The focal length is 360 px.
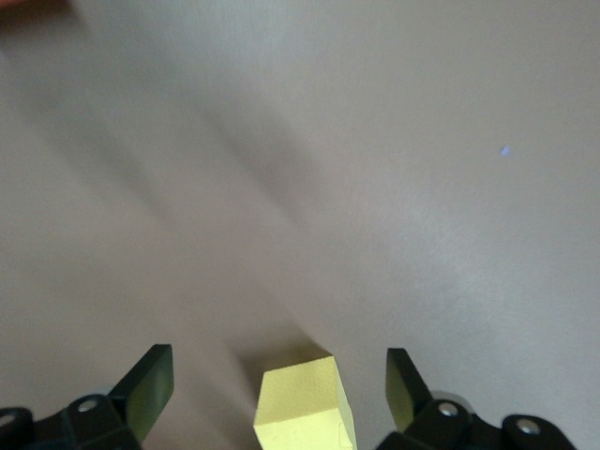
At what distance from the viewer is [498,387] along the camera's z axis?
30.2 cm

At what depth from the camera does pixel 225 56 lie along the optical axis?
0.244 meters

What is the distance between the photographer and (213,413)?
317 millimetres

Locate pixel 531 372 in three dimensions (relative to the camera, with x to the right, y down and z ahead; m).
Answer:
(0.189, 0.119, 0.298)

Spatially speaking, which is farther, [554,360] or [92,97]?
[554,360]

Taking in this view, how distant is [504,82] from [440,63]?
1.81 inches

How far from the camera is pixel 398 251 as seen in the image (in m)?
0.275

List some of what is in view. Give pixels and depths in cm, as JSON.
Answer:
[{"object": "yellow block", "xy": [302, 403], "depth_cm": 25.7}]

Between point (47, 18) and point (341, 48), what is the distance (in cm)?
19.7

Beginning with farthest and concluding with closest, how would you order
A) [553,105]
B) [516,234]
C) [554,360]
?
1. [554,360]
2. [516,234]
3. [553,105]

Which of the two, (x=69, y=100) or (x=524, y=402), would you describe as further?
(x=524, y=402)

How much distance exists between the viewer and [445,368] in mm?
300

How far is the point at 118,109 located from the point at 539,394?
40.1cm

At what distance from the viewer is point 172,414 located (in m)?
0.318

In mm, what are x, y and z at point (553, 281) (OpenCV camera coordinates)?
(193, 41, 278)

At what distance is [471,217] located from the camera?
0.267 metres

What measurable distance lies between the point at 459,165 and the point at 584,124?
87mm

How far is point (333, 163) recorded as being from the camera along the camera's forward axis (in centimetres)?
26.0
